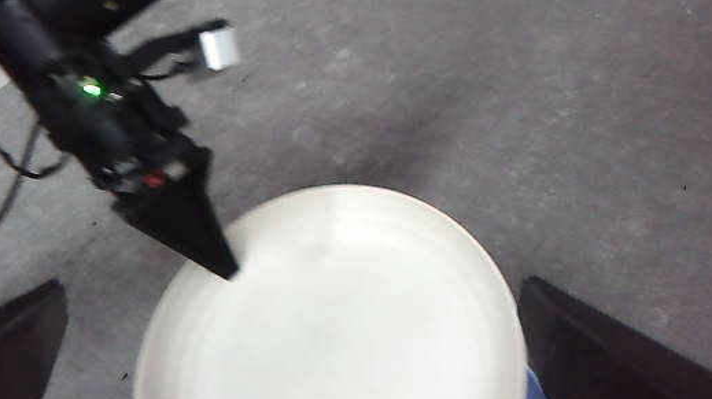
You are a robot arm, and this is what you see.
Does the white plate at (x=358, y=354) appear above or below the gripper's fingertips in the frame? below
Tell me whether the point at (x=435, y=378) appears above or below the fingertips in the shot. below
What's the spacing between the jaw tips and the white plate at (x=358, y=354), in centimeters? 22.1 centimeters
